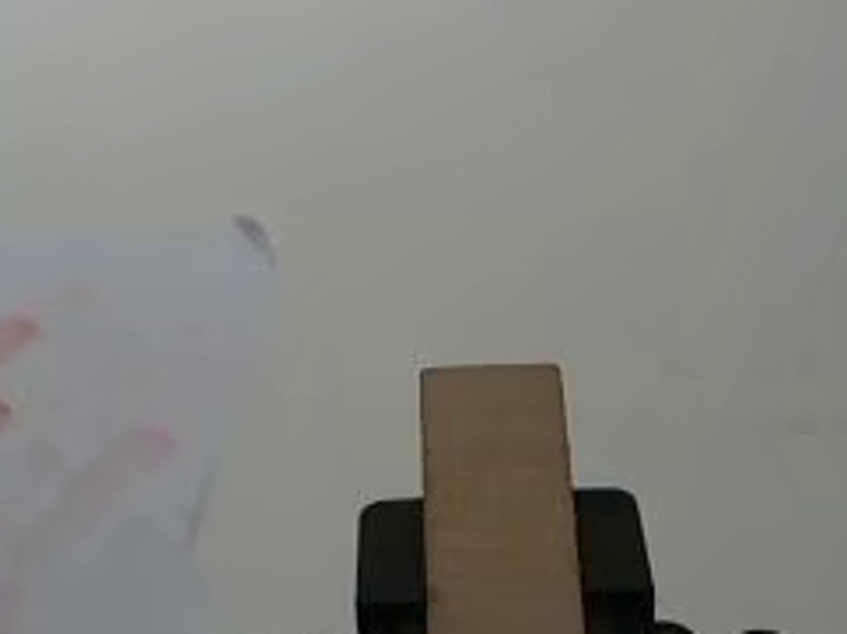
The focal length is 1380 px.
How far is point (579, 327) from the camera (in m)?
0.33
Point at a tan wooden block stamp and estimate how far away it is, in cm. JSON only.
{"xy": [498, 569], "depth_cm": 15.0}
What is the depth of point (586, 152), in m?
0.37
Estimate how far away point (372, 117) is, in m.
0.39
